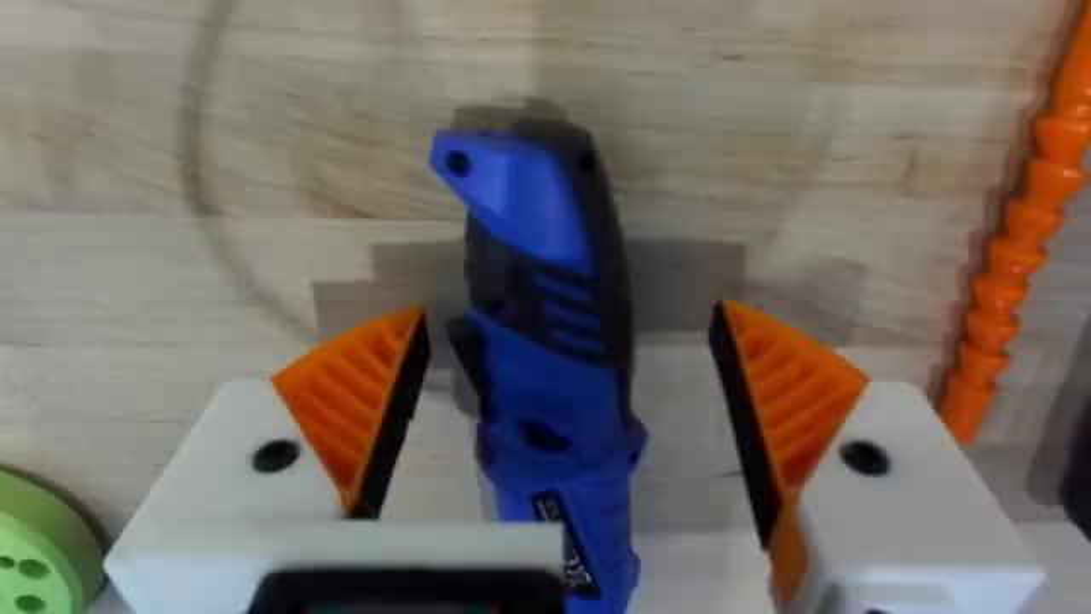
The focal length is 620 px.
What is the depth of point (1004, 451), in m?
0.257
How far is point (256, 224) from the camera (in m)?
0.192
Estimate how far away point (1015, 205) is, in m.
0.199
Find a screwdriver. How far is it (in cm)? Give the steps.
Pixel: (546, 357)
Edges: (465, 372), (631, 354)
Apparent size = √((631 − 465)² + (372 − 354)²) = 167 px
Physical size ≈ 5.0 cm
Distance from the camera = focal length × physical size / apparent size = 620 × 5.0 / 167 = 18.6 cm
